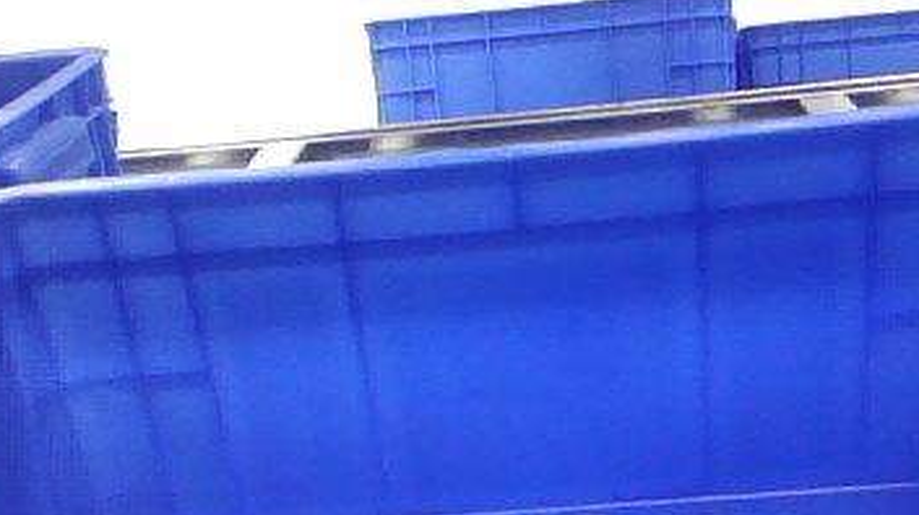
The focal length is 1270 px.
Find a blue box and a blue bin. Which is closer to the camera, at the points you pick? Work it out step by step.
Blue box: pixel (865, 45), depth ≈ 169.1 cm
Blue bin: pixel (641, 45), depth ≈ 142.5 cm
Depths: 142.5 < 169.1
Closer: blue bin
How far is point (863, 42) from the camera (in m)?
1.689
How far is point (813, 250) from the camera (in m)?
0.490
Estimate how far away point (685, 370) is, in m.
0.513
